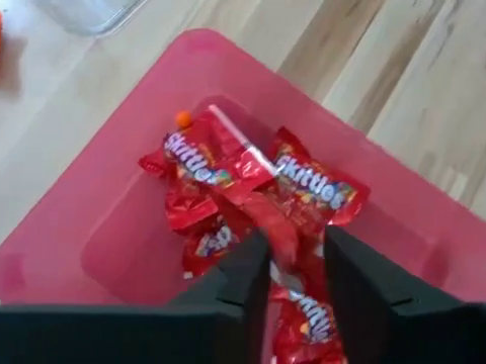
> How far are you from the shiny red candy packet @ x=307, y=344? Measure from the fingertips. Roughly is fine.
Approximately 13 cm.
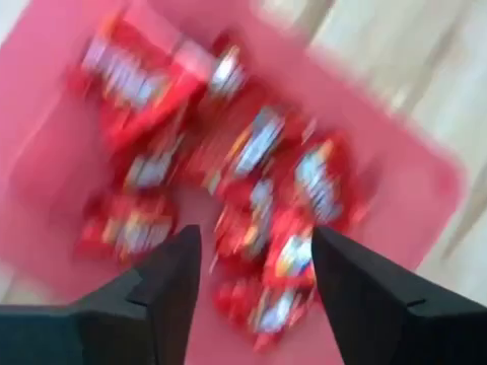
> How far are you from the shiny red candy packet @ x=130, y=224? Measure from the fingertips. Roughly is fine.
Approximately 12 cm.
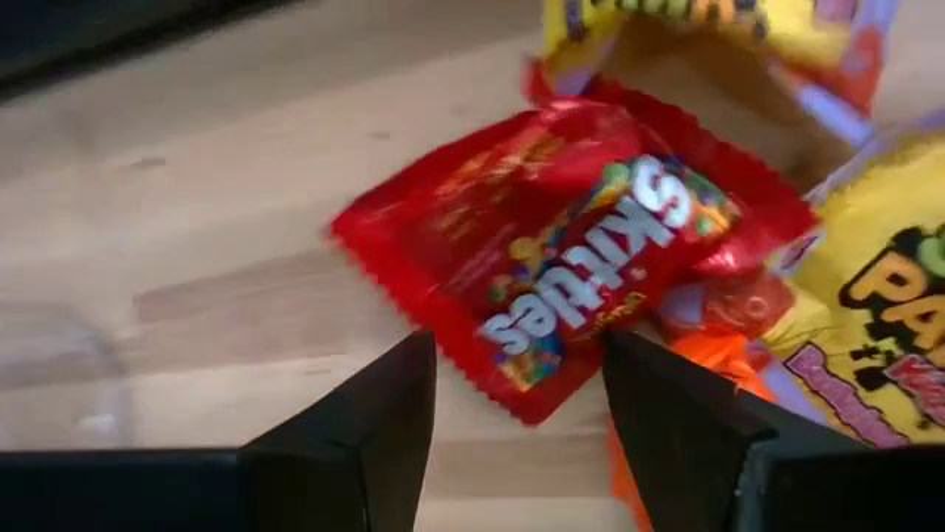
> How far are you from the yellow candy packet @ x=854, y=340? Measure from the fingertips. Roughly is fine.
Approximately 6 cm.
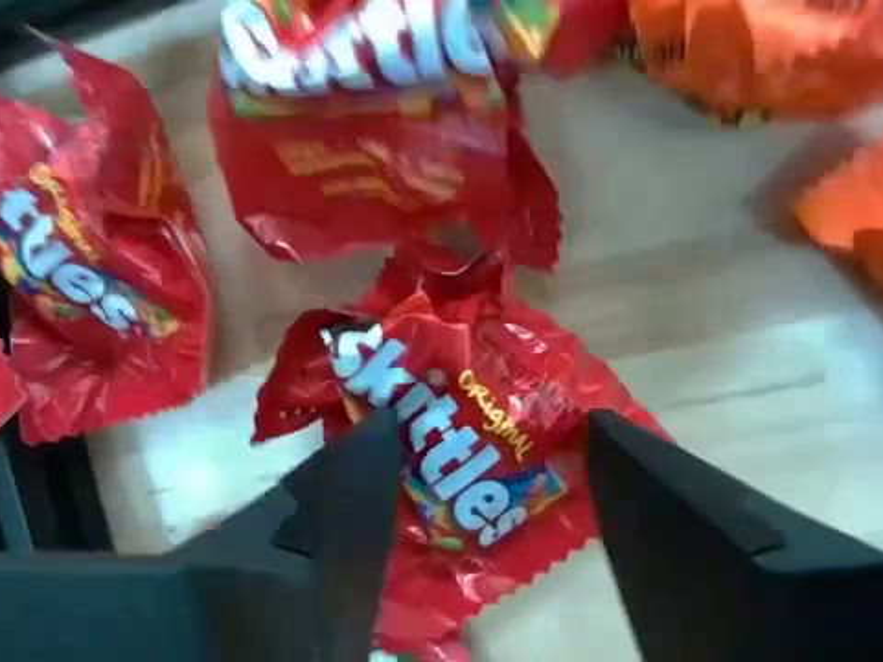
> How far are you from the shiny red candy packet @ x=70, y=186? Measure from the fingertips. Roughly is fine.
Approximately 9 cm.
